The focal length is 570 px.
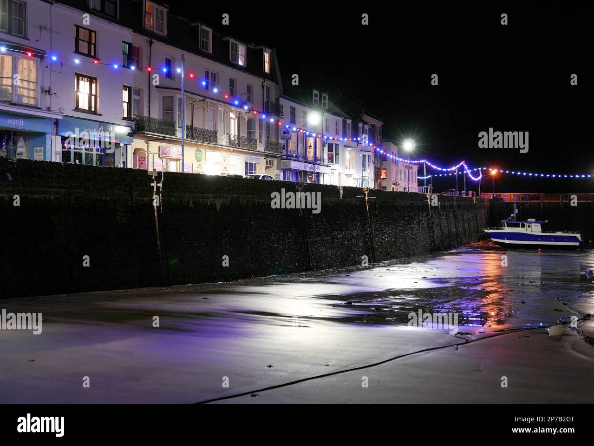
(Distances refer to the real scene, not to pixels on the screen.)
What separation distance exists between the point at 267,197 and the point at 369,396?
56.8 ft

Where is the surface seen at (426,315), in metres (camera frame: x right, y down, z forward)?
(3.12, 2.21, 13.69)

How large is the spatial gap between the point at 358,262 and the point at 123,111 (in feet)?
48.2

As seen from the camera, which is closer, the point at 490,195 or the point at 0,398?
the point at 0,398

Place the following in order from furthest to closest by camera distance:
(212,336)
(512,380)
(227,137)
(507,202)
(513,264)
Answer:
(507,202)
(227,137)
(513,264)
(212,336)
(512,380)

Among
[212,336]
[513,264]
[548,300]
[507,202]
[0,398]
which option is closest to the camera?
[0,398]

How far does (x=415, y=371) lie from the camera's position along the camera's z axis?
25.8 feet

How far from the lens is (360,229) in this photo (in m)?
31.6

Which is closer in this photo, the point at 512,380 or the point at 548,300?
the point at 512,380

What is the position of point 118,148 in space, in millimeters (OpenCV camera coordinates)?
(-9175, -3813, 29184)

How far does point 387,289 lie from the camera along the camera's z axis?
1935 cm

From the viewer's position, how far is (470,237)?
5503 centimetres

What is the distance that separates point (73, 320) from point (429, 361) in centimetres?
666

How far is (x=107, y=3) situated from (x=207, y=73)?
8.82 meters

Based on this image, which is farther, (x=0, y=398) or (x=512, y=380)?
(x=512, y=380)

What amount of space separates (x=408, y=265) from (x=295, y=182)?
8.46 m

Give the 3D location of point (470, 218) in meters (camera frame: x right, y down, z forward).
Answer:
(17.04, -0.46, 55.88)

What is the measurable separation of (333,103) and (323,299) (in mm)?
45038

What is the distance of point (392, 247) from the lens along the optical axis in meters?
35.5

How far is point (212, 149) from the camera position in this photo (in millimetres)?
36426

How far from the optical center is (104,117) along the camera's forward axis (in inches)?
1100

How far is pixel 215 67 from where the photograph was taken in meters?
36.6

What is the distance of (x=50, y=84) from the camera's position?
81.4 feet
